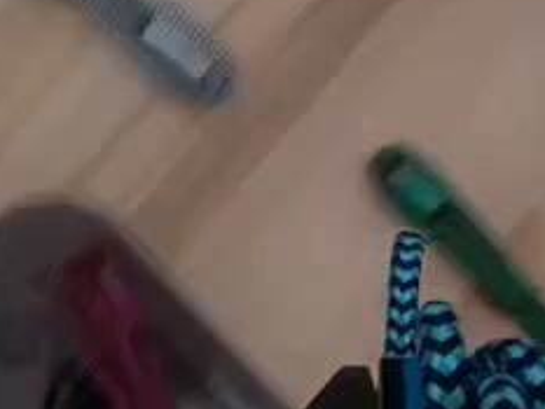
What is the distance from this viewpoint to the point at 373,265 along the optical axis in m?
0.34

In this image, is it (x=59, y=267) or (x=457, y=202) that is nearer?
(x=59, y=267)

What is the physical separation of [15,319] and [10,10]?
123 mm

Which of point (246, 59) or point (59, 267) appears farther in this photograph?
point (246, 59)

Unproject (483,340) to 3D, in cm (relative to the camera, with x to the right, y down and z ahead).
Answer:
(9.7, 6.3, 34.0)

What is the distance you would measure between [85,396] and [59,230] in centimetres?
6.7

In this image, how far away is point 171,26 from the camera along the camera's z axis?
320 millimetres

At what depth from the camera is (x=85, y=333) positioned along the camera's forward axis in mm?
299

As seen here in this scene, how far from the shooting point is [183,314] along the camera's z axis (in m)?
0.32

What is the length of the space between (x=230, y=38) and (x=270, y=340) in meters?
0.13

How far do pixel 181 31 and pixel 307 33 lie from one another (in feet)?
0.19

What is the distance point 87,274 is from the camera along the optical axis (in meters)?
0.30

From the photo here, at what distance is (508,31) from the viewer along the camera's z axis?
364 millimetres

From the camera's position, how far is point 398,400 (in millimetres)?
83

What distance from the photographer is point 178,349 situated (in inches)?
12.38

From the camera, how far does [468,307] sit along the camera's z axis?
13.41 inches

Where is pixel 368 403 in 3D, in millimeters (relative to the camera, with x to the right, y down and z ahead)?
(12, 24, 89)

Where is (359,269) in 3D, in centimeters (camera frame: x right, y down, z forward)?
(3.9, 2.9, 33.4)

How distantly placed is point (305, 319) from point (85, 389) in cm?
9.5

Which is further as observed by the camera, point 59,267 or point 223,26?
point 223,26
